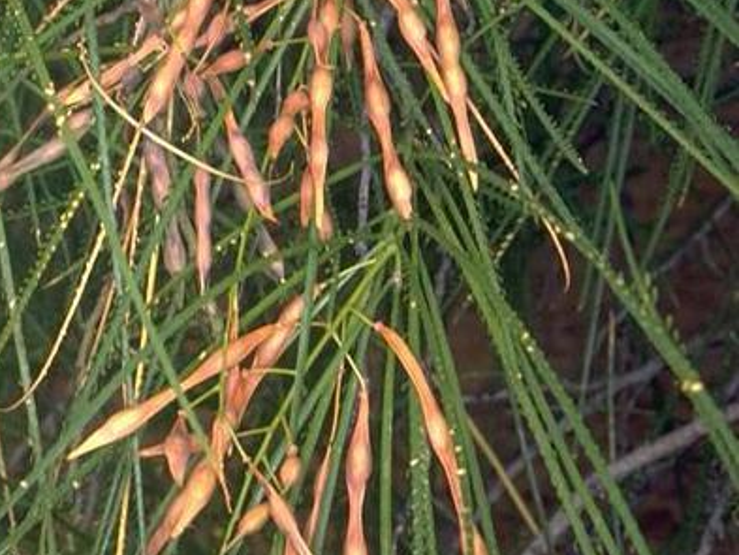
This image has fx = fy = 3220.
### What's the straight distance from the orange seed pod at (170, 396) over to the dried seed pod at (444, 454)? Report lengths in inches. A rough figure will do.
4 inches.

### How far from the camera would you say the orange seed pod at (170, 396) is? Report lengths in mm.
1057 millimetres.

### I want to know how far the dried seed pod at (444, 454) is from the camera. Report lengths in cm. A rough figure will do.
105 centimetres.

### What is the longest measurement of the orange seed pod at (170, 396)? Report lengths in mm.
80 millimetres.

